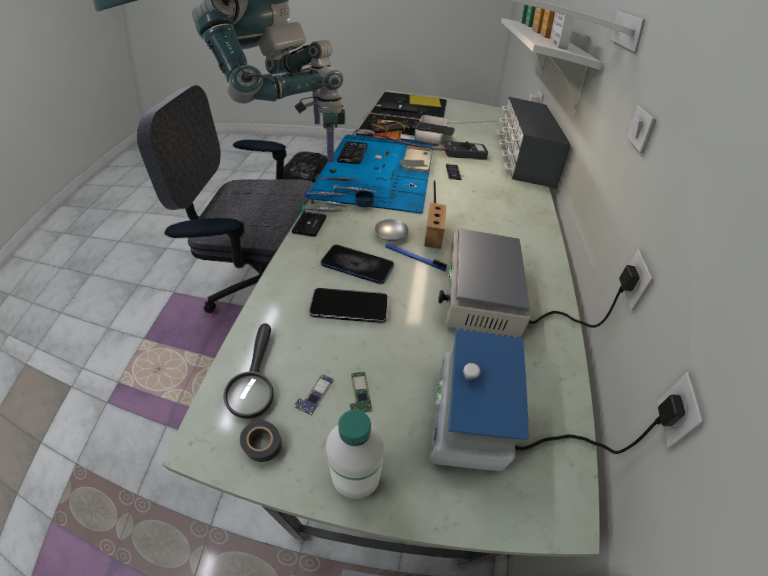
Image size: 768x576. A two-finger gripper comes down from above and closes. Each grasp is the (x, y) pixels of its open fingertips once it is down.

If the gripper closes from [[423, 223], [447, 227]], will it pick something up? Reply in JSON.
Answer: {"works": true}

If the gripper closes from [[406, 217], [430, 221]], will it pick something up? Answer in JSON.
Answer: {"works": false, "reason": "finger_hits_object"}

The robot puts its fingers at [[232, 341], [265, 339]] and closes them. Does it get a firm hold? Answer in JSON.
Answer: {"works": false, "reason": "finger_hits_object"}

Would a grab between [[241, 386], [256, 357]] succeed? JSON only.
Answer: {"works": false, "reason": "too_narrow"}

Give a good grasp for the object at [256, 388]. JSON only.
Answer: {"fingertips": [[232, 373], [267, 369]]}

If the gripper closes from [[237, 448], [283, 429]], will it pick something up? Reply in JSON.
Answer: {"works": true}

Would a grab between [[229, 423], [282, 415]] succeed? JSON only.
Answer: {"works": false, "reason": "slips"}

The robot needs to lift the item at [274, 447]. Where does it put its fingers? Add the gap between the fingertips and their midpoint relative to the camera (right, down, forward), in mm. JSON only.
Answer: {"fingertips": [[238, 454], [285, 430]], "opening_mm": 82, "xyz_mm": [-184, 234, 542]}

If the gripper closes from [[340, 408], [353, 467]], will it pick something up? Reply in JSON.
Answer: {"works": true}

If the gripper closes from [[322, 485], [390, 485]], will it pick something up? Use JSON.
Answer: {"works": false, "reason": "misses"}

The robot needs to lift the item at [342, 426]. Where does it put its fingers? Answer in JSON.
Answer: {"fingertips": [[322, 430], [385, 428]]}

